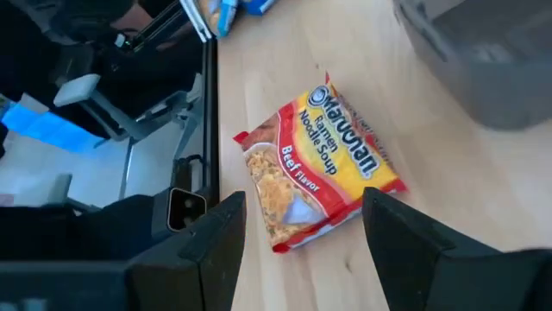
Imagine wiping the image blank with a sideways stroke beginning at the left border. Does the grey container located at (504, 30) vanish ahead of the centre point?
no

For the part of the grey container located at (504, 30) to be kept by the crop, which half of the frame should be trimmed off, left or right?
left

